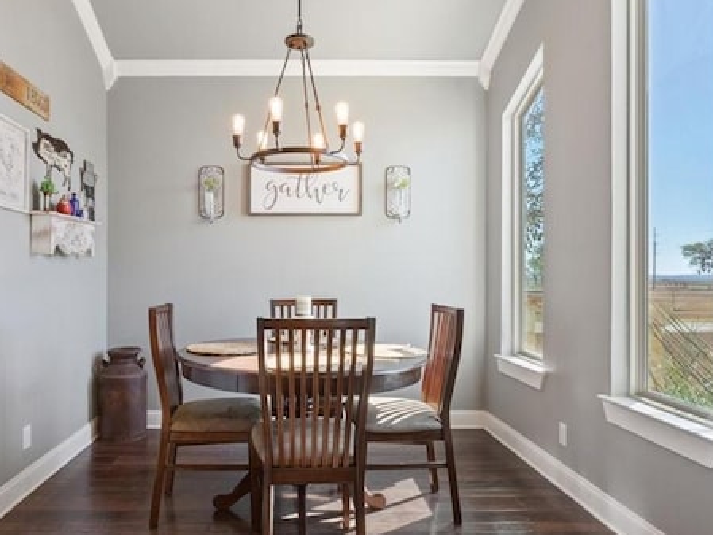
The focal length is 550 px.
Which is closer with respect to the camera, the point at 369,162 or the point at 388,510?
the point at 388,510

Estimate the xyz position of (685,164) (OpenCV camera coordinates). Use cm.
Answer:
(126, -40, 229)

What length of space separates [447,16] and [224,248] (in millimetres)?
2163

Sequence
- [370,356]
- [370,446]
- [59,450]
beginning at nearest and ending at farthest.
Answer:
[370,356] < [59,450] < [370,446]

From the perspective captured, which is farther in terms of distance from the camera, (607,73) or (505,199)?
(505,199)

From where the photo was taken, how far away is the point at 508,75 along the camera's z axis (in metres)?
3.75

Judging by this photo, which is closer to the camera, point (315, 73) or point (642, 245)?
point (642, 245)

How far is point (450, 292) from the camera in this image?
411 cm

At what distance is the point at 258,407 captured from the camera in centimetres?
257

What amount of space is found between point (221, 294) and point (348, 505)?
199cm

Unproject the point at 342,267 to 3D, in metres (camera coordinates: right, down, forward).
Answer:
(-0.11, 0.00, 4.03)

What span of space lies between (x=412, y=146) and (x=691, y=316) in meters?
2.30

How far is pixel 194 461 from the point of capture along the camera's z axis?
3238 mm

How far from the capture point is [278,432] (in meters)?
1.95

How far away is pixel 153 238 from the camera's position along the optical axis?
387 centimetres

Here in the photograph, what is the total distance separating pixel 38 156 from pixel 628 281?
2.96 meters

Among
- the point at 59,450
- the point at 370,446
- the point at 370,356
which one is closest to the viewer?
the point at 370,356

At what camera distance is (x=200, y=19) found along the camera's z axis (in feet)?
11.5

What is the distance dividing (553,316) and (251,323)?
200 centimetres

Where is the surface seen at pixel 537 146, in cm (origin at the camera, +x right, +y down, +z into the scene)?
(111, -75, 356)

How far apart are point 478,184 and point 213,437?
106 inches

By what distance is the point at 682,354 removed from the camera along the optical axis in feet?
7.55

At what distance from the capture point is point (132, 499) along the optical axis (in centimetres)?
260
